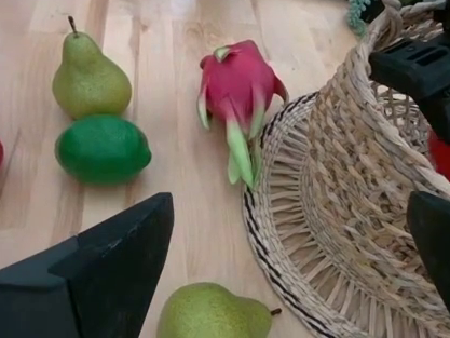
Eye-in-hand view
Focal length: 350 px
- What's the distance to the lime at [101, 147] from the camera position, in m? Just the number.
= 0.313
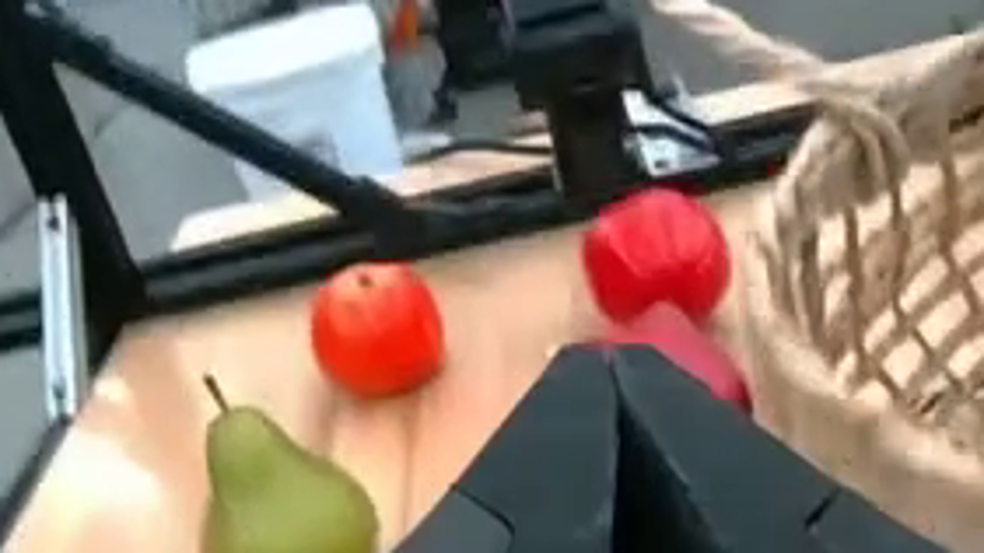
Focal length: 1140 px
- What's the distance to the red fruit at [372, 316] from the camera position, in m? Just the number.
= 0.613
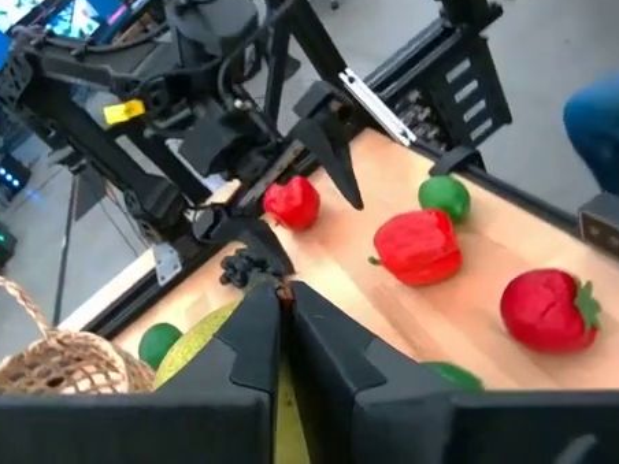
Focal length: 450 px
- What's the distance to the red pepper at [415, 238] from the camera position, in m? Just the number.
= 0.451
